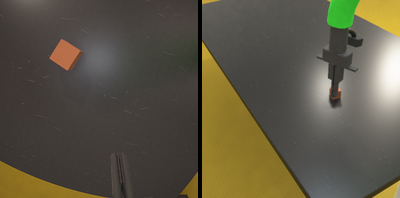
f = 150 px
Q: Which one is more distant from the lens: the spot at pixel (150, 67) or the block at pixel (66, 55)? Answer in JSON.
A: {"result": "spot at pixel (150, 67)"}
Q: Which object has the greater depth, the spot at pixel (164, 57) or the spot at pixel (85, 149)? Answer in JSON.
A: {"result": "spot at pixel (85, 149)"}
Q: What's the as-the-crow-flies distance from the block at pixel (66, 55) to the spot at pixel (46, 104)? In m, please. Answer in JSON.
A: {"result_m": 0.099}
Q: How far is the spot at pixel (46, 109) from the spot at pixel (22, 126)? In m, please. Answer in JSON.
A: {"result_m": 0.070}
